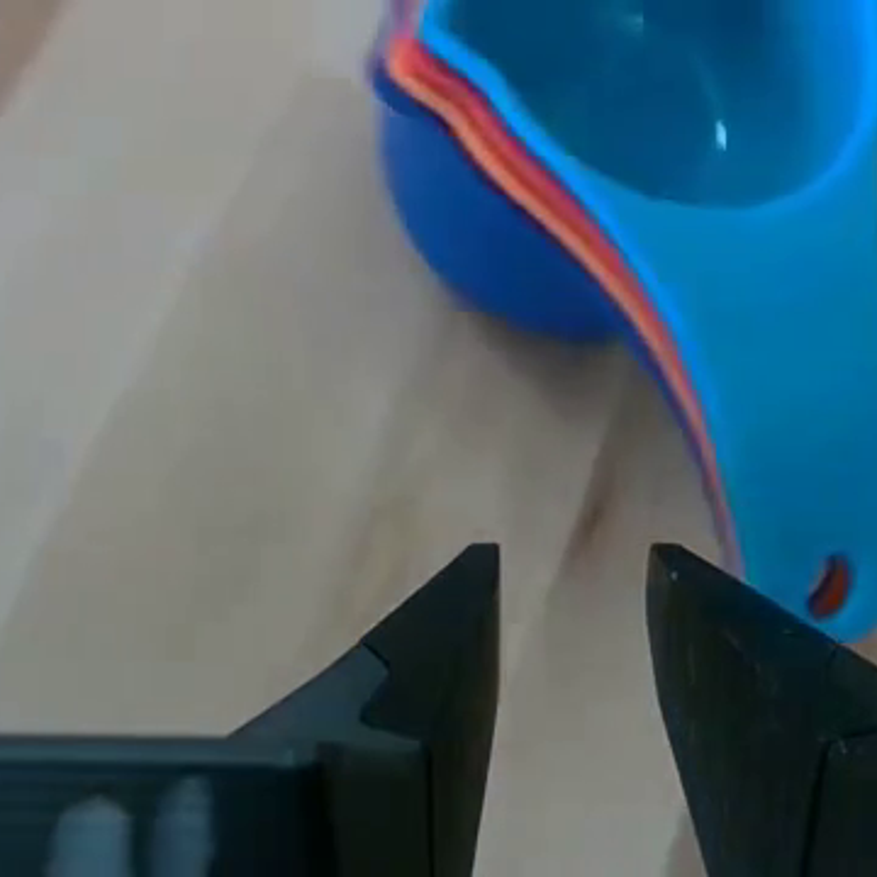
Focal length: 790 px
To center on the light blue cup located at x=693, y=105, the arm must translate right.
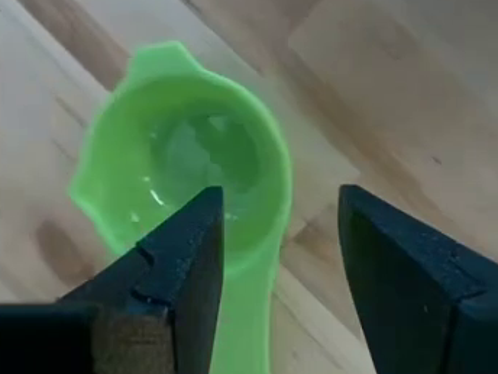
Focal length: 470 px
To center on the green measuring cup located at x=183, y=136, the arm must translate left.
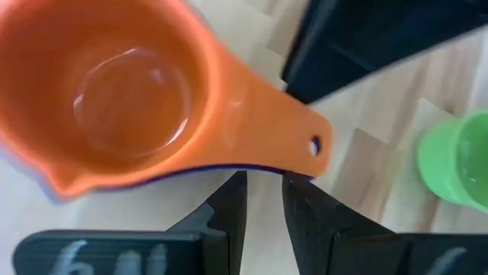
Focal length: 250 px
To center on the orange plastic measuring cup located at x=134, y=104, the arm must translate left.
